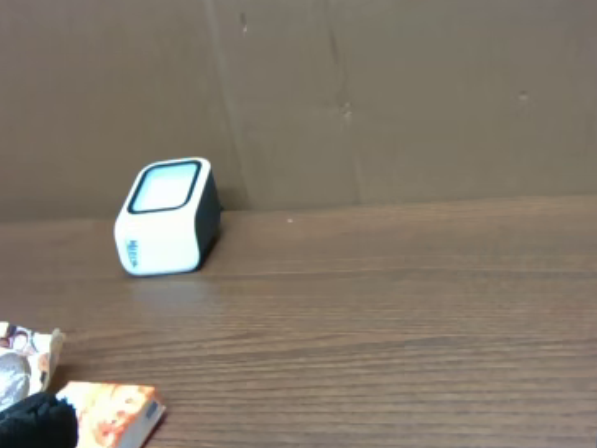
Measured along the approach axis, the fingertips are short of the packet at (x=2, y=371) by 9.5 in.
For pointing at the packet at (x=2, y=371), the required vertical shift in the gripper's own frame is down.
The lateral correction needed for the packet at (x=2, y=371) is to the left.
